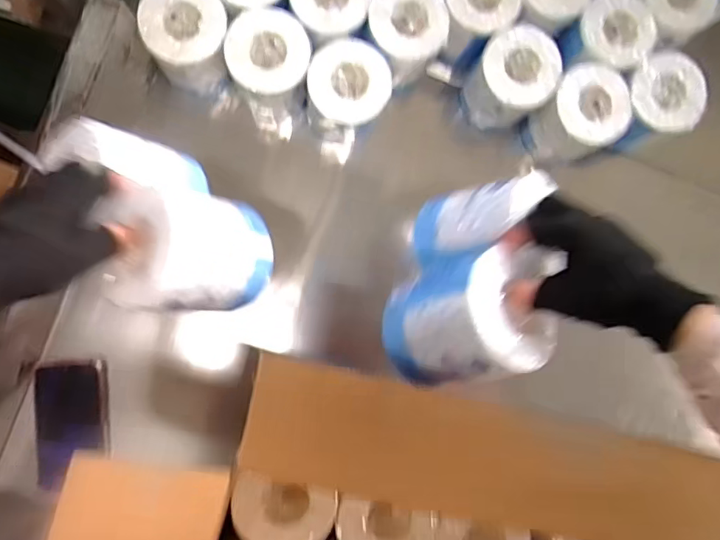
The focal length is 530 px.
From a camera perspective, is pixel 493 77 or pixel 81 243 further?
pixel 493 77

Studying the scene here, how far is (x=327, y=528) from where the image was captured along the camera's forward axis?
0.491 m

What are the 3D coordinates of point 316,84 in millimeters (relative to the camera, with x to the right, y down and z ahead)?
(-49, -213, 608)

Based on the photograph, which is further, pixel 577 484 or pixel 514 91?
pixel 514 91

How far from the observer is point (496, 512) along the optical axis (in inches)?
19.87

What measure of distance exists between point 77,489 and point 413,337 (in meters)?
0.254

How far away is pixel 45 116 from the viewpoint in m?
0.527

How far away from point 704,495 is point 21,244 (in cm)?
49.9

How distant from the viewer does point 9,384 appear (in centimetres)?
61.5

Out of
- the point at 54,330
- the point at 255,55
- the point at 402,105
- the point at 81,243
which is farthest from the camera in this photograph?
the point at 402,105

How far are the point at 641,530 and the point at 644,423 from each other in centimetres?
10.1

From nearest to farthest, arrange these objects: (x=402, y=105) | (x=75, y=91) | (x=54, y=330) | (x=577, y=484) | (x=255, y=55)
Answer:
(x=577, y=484) → (x=75, y=91) → (x=255, y=55) → (x=54, y=330) → (x=402, y=105)

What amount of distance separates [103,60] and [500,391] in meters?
0.525

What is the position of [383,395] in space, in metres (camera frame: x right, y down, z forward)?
(0.026, 0.139, 0.587)

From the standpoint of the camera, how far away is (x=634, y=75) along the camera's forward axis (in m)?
0.643

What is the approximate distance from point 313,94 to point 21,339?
0.435m

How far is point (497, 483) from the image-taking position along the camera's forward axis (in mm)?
506

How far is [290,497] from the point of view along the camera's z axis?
48.9cm

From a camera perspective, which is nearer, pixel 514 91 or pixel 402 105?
pixel 514 91

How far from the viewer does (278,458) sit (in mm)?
592

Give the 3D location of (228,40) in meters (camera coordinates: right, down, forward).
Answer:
(-0.148, -0.259, 0.598)

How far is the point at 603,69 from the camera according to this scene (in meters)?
0.635

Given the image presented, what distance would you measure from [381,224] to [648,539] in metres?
0.589
